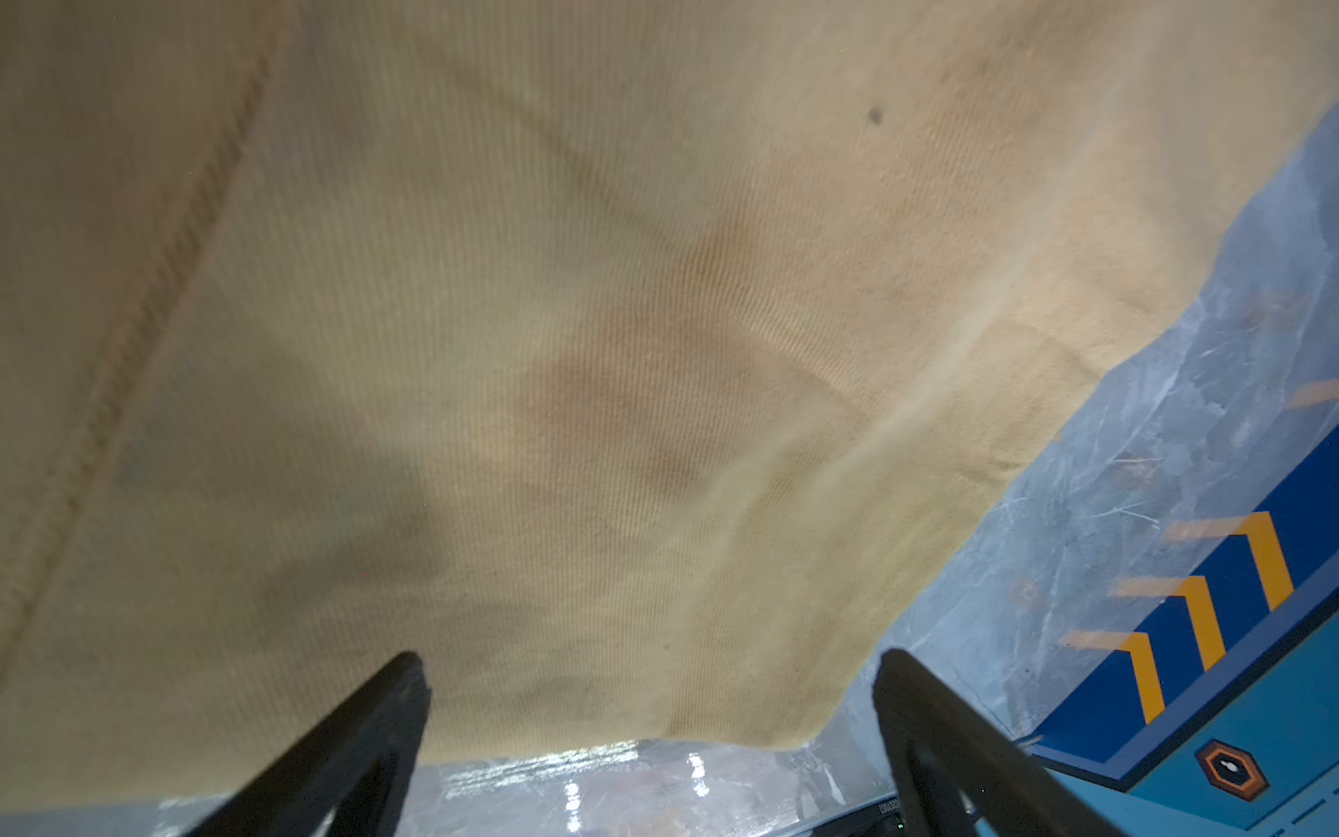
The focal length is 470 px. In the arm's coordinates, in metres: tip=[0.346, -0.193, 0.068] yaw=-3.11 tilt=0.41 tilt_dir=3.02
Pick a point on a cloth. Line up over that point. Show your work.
Cloth: pixel (546, 344)
Spot straight below the gripper: (597, 535)
Offset right in the picture ≈ -0.007 m
Offset up in the picture ≈ 0.053 m
Picture right, in the arm's axes = (cos(yaw), sin(yaw)) = (cos(-3.11), sin(-3.11)) = (-1.000, -0.032)
Picture up, in the arm's axes = (-sin(yaw), cos(yaw)) = (0.032, -1.000)
Move = offset right × picture right + offset up × picture up = -0.007 × (-1.000, -0.032) + 0.053 × (0.032, -1.000) = (0.009, -0.053) m
Target = tip + move = (0.346, -0.193) + (0.009, -0.053) = (0.355, -0.246) m
Distance to move = √(0.009² + (-0.053)²) = 0.054 m
Already lined up (within 0.02 m)? 0.054 ≥ 0.02, so no
